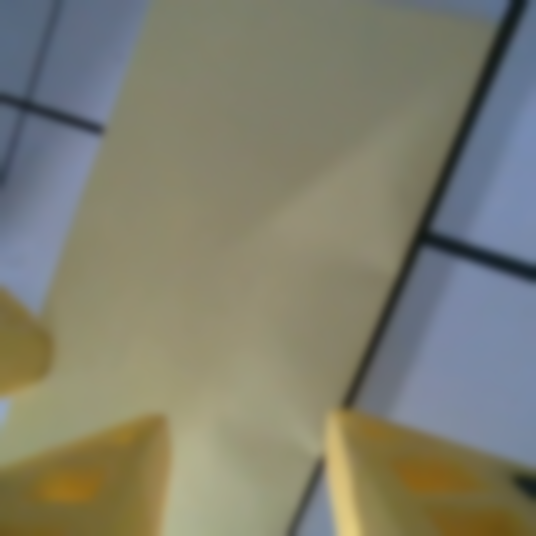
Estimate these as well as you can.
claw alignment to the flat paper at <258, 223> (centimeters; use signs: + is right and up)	+0.5, +2.3
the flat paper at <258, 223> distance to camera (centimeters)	14.2
